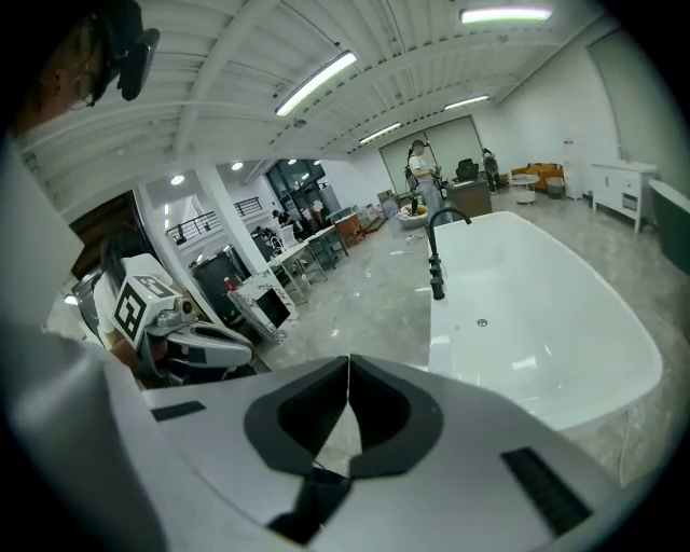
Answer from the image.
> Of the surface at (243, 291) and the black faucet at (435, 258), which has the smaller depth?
the black faucet at (435, 258)
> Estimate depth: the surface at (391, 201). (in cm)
555.5 centimeters
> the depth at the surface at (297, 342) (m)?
1.708 meters
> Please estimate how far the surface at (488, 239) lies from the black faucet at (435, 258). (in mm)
825 millimeters
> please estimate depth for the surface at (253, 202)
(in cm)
820.2 centimeters
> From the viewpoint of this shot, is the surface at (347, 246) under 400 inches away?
yes
